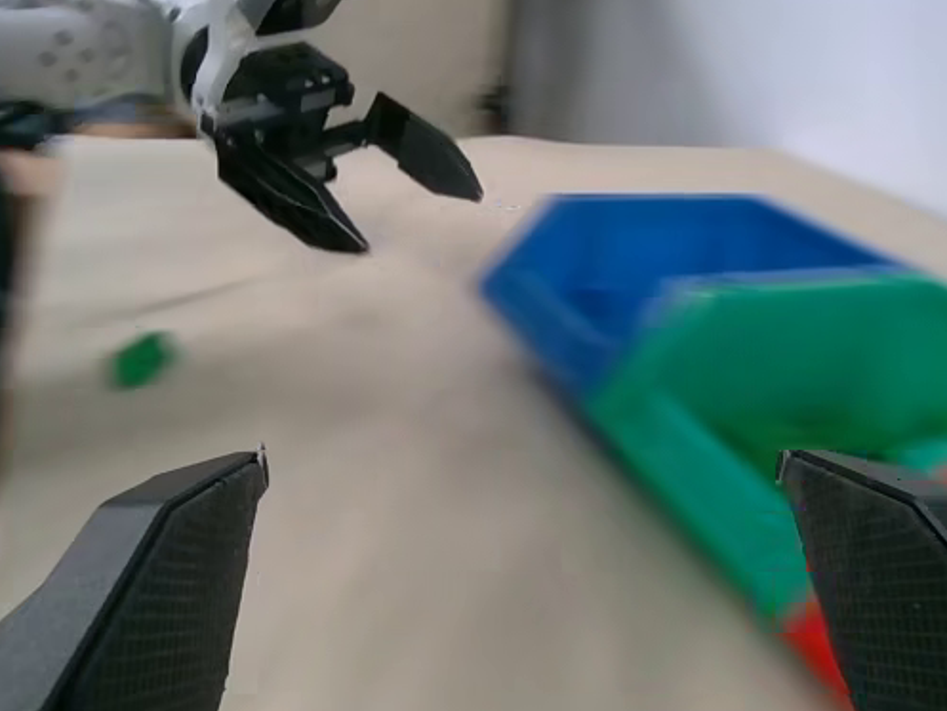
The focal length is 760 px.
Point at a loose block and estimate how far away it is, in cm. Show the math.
Pixel: (140, 361)
Opposite edges: (110, 381), (173, 341)
Apparent size = sqrt((173 - 110)^2 + (381 - 341)^2) = 75 px
True size: about 3.2 cm
Distance from the camera = focal length * true size / apparent size = 760 * 3.2 / 75 = 32.4 cm
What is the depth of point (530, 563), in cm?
26.2
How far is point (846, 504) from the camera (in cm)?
8.7
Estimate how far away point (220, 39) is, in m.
0.305
